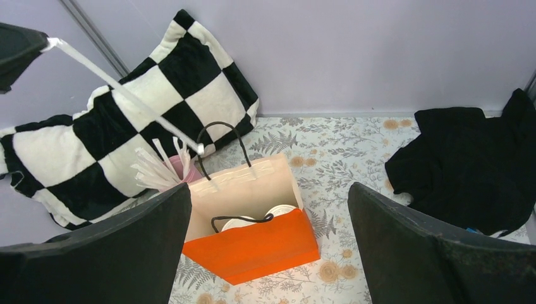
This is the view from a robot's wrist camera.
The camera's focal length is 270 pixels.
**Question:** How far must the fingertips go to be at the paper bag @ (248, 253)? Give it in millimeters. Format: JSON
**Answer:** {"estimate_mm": 383}

